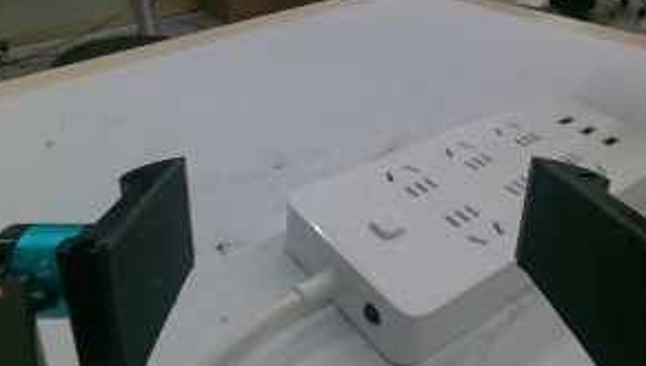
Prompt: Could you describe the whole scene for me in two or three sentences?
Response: A white power strip with several outlets, a button and three USB ports sits on a white table marked with smudges and scuffs. Two black gripper jaws reach in from the left and right, with a teal part visible on the left one. Beyond the table's light tan edge, there is a dim, cluttered background.

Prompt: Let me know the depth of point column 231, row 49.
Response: 17.8 inches.

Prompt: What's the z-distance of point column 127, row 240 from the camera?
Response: 3.0 inches.

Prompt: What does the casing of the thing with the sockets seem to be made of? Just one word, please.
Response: Plastic

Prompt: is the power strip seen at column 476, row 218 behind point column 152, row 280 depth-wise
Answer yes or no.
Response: Yes.

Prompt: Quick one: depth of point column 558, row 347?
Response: 7.7 inches.

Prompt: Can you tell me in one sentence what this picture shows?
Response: A white power strip with a cord lies on a scuffed white tabletop, seen between two black gripper jaws.

